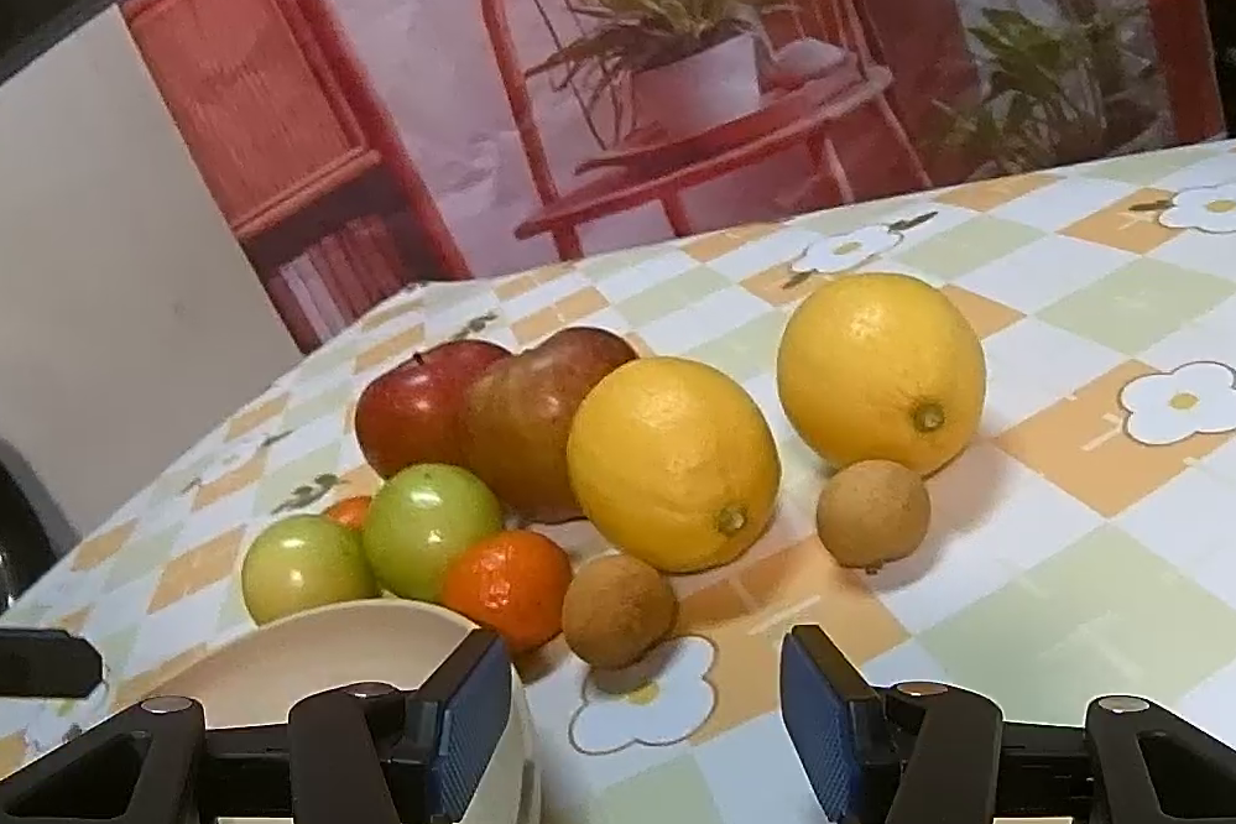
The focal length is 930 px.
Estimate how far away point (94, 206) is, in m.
1.142
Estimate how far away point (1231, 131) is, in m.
1.101
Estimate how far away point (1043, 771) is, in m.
0.086
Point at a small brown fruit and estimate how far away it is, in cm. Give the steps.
Position in the image: (874, 512)
Opposite edges: (817, 514), (929, 514)
Apparent span = 929 − 817 = 112 px
True span ≈ 2.8 cm
Distance = focal length × true span ÷ apparent span = 930 × 2.8 ÷ 112 = 23.2 cm
